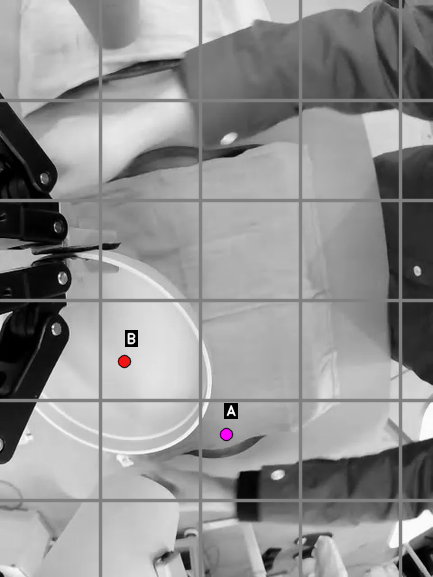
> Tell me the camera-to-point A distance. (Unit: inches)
17.4 inches
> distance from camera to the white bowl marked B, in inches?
6.7 inches
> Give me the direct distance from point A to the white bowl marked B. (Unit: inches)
13.2 inches
